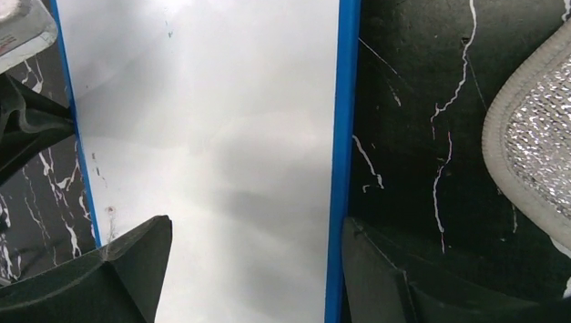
the point at (497, 13)-the point at (245, 103) closer to camera ... point at (497, 13)
distance camera to the point at (3, 152) (cm) ... 22
the point at (528, 107)-to-point at (193, 15) depth gap (cm) ... 6
the point at (276, 250) distance to camera (cm) ... 21
the point at (208, 146) depth (cm) ... 21
3D dist the point at (208, 146) to the point at (193, 15) (cm) ... 7
direct distance the point at (497, 13)–the point at (245, 103) (cm) ... 11
